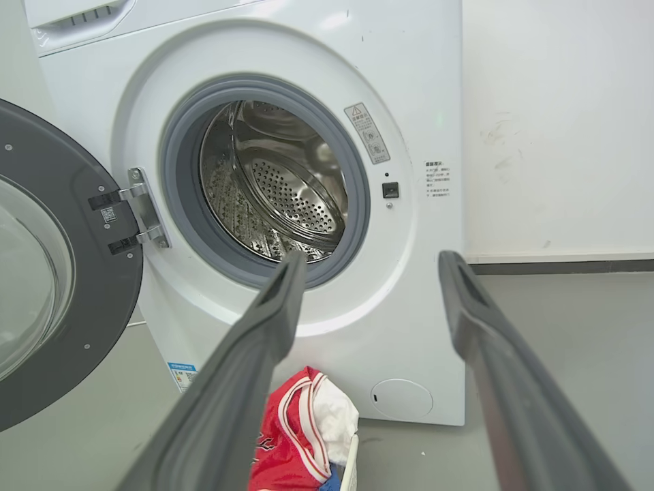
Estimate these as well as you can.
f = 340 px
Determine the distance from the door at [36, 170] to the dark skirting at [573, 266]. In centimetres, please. That's roughly 126.9 cm.
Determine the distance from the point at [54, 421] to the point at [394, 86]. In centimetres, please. That's roughly 108.3 cm.
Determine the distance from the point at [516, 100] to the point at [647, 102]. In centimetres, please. That's roughly 32.1 cm.
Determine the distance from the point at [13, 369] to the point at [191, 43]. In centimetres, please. That's roughly 51.0 cm.
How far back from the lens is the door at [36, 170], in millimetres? About 478 mm.
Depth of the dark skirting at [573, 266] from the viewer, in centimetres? Close to 97.1 cm.
